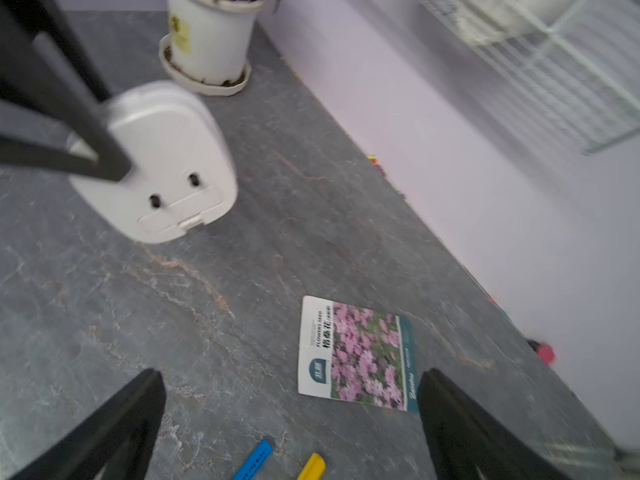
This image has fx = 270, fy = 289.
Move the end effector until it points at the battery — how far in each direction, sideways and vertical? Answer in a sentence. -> Adjust 0.033 m to the left and 0.216 m down.
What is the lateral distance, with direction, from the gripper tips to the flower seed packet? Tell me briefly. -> Maybe 0.089 m to the right.
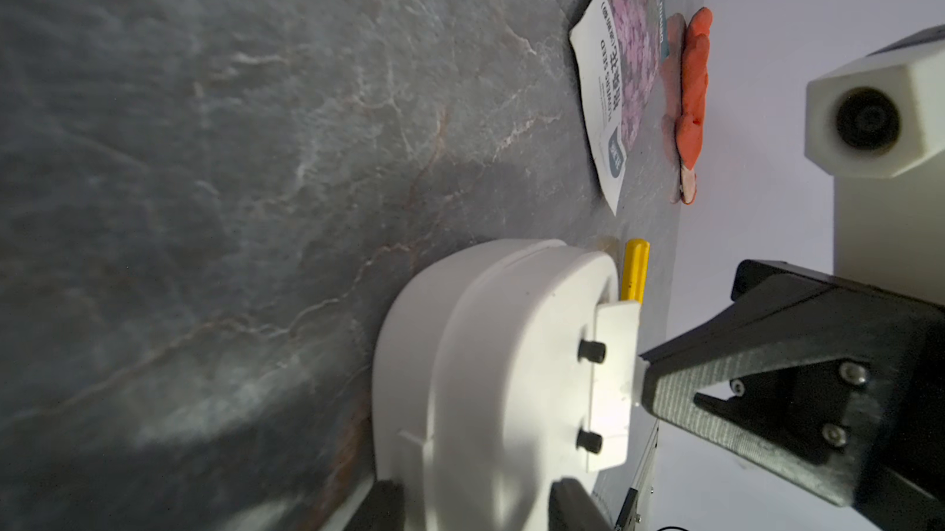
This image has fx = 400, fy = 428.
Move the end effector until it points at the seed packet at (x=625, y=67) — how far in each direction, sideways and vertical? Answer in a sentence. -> Adjust 0.087 m to the right and 0.085 m up.
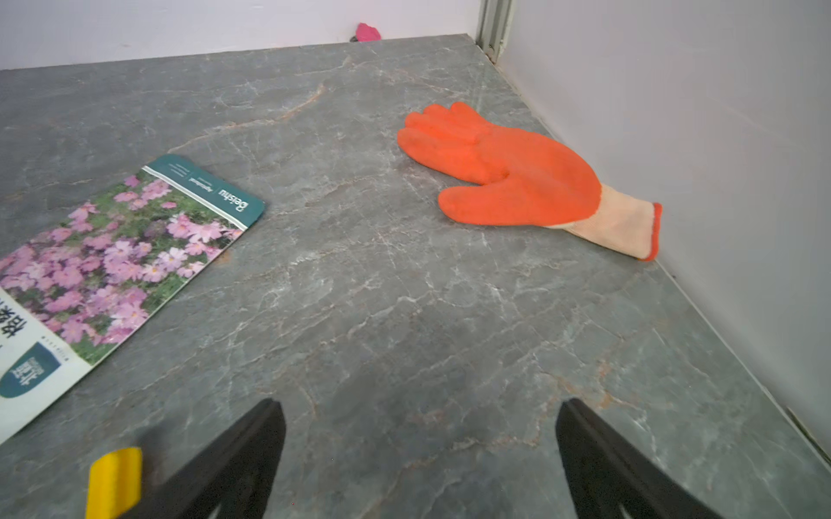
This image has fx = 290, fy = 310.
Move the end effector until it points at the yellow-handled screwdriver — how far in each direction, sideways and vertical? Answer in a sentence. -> Adjust 0.130 m to the left and 0.050 m down.
